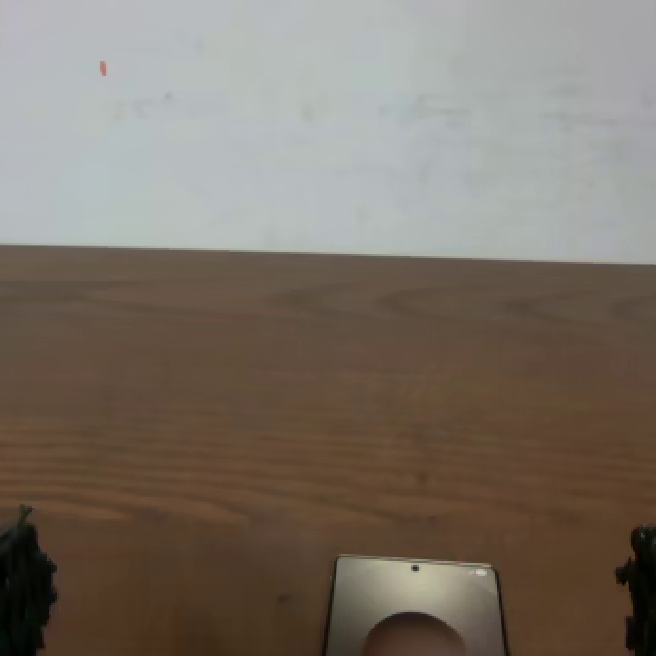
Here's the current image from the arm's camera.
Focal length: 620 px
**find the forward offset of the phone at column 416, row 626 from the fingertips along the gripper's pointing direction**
11.3cm in the pointing direction.

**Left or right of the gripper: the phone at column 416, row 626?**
My answer: right.

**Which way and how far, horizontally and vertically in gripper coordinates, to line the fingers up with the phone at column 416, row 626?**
Go 2.6cm right and 15.4cm down.

